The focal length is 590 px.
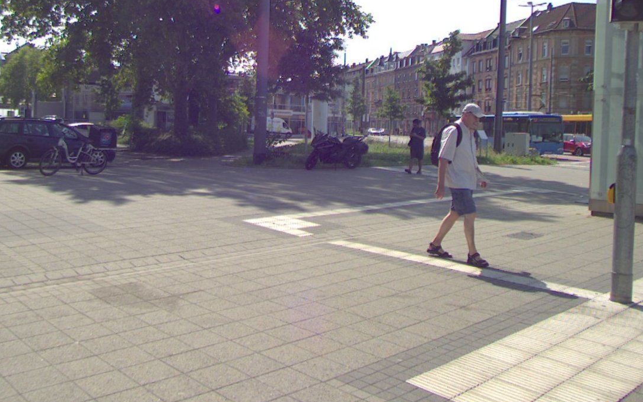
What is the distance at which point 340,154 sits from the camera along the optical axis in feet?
61.2

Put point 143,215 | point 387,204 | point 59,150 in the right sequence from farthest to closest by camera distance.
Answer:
point 59,150, point 387,204, point 143,215

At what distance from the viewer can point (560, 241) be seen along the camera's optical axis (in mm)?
8634

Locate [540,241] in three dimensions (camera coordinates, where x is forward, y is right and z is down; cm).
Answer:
(858, 291, 49)

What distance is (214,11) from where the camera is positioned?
20.8 meters

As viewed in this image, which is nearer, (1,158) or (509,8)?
(1,158)

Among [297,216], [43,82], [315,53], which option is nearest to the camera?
[297,216]

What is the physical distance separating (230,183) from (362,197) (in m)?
3.05

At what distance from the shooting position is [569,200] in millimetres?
13703

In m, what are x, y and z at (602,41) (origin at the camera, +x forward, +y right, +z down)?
(11.38, 5.09, -2.85)

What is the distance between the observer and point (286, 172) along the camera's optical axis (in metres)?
16.3

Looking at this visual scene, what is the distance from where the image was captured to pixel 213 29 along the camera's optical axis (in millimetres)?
20914

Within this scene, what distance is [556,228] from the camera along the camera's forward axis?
31.6 feet

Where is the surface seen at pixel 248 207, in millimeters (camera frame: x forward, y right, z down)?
(10286, -1290, 115)

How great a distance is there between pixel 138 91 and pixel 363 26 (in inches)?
552

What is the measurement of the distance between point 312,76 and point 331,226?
42.0ft

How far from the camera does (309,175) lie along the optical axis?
15630 millimetres

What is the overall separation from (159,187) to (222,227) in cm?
415

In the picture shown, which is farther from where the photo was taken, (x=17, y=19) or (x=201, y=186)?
(x=17, y=19)

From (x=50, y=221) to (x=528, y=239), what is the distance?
6602mm

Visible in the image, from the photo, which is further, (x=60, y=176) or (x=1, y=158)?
(x=1, y=158)

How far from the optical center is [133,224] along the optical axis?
8209mm

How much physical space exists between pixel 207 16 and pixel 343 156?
24.3 ft
